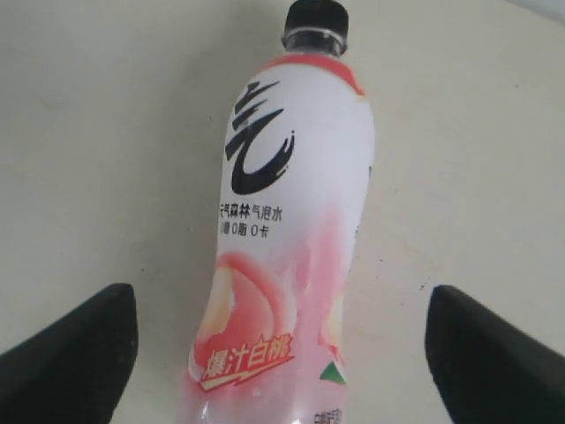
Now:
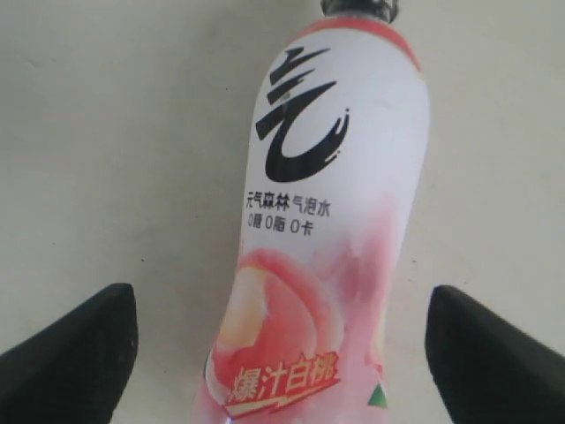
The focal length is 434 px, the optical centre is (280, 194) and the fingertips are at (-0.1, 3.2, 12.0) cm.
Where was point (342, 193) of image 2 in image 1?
[292, 200]
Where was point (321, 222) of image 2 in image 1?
[275, 225]
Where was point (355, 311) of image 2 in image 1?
[306, 299]
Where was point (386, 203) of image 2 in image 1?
[332, 207]
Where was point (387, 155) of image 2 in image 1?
[330, 168]
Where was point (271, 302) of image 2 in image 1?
[237, 295]
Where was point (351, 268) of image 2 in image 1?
[302, 264]
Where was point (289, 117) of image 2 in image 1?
[247, 140]
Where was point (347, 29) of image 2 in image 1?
[295, 64]
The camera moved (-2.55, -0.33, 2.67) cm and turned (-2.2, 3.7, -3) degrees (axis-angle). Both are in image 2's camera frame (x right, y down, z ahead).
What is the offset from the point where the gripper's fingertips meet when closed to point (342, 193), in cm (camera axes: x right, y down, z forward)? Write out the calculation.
Match in image 1: (292, 200)
Lens distortion: small
Corrected for the turn = (292, 200) rotated by (2.2, -3.7, 3) degrees = (264, 183)
Shift in x = 264 − 342 = -78 px
Pixels from centre = 264 − 280 = -16 px
Depth = (focal length × move right − pixels from centre × move ahead) ÷ shift = (434 × (-2.55) − (-16) × 2.67) ÷ (-78) = (-1106.7 − (-42.72)) ÷ (-78) = -1063.98 ÷ (-78) = 13.6 cm
Right of the camera = (x − centre x) × depth ÷ focal length = (342 − 280) × 13.6 ÷ 434 = 1.9 cm
Down from the camera = (y − centre y) × depth ÷ focal length = (193 − 194) × 13.6 ÷ 434 = 0.0 cm
Offset = (right, down, depth) − fingertips = (1.9, 0.0, 13.6) − (-0.1, 3.2, 12.0) = (2.0, -3.2, 1.6) cm
Would closing now pinch that exact spot? no
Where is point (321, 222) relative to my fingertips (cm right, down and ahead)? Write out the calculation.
Match in image 1: (275, 225)
Lens distortion: small
Corrected for the turn = (275, 225) rotated by (2.2, -3.7, 3) degrees = (246, 207)
Shift in x = 246 − 321 = -75 px
Pixels from centre = 246 − 280 = -34 px
Depth = (focal length × move right − pixels from centre × move ahead) ÷ shift = (434 × (-2.55) − (-34) × 2.67) ÷ (-75) = (-1106.7 − (-90.78)) ÷ (-75) = -1015.92 ÷ (-75) = 13.5 cm
Right of the camera = (x − centre x) × depth ÷ focal length = (321 − 280) × 13.5 ÷ 434 = 1.3 cm
Down from the camera = (y − centre y) × depth ÷ focal length = (222 − 194) × 13.5 ÷ 434 = 0.9 cm
Offset = (right, down, depth) − fingertips = (1.3, 0.9, 13.5) − (-0.1, 3.2, 12.0) = (1.4, -2.3, 1.5) cm
Would closing now pinch that exact spot? no
